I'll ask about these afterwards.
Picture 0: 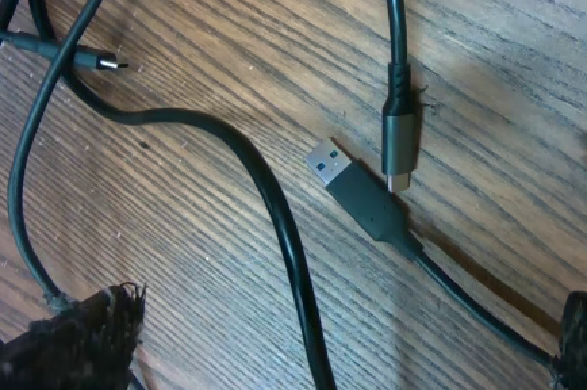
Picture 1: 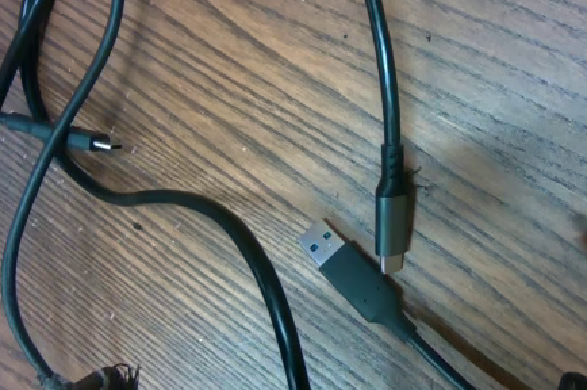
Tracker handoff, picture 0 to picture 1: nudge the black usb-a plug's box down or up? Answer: down
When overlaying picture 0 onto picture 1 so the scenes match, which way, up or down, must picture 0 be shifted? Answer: down
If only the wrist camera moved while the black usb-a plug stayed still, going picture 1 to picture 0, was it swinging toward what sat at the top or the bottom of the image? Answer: the bottom
